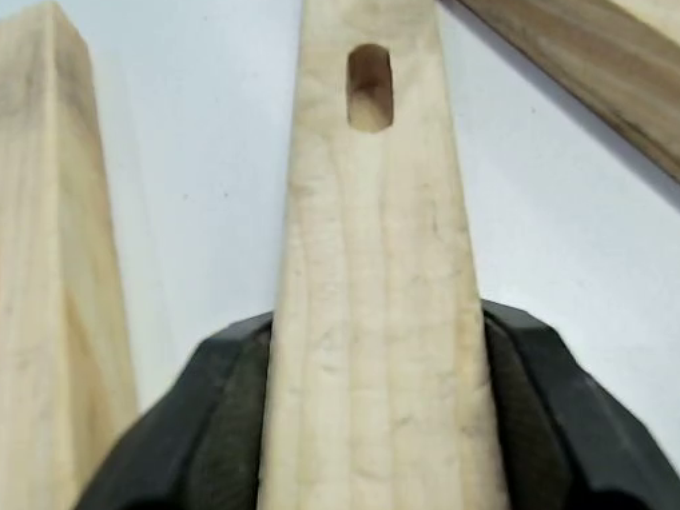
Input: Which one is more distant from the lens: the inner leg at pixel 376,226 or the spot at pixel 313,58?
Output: spot at pixel 313,58
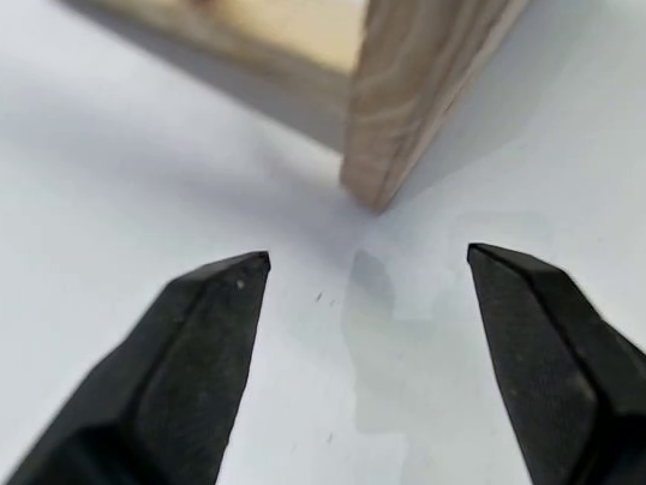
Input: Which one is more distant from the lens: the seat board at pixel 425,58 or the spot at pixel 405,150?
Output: spot at pixel 405,150
